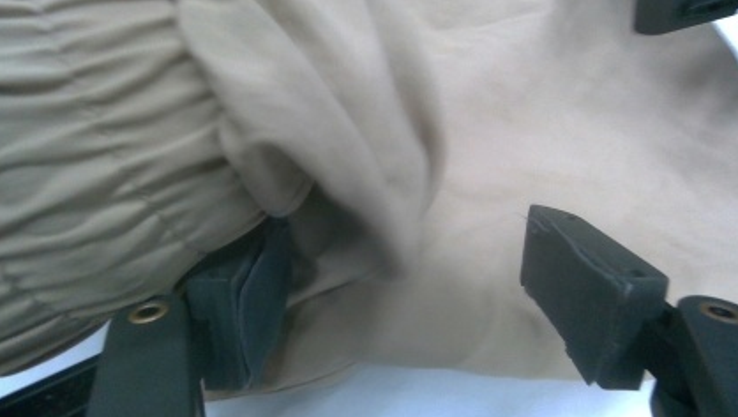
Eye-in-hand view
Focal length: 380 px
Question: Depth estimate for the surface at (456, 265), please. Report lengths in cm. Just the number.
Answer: 12.9

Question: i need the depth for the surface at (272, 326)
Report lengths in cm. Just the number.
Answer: 8.2

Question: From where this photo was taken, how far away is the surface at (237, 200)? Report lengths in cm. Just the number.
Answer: 7.1

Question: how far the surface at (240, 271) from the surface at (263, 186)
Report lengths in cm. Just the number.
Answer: 1.6

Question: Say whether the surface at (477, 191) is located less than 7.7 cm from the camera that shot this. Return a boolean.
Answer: false

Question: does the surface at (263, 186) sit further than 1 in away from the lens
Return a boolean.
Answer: true

